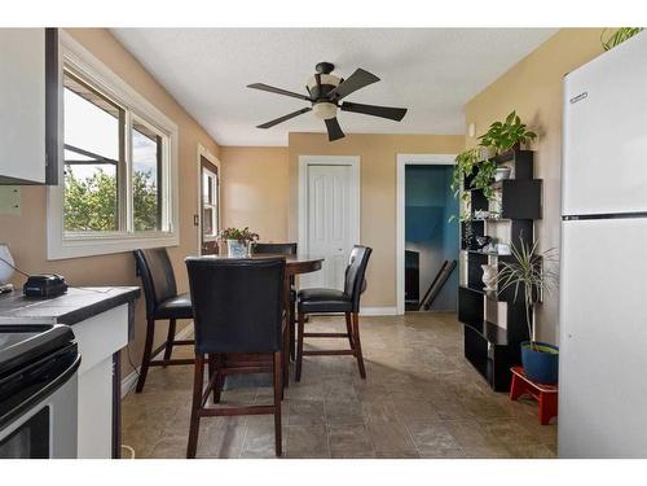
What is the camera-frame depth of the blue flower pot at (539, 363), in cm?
216.2
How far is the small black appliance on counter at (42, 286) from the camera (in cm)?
127.0
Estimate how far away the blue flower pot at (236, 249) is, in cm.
276.2
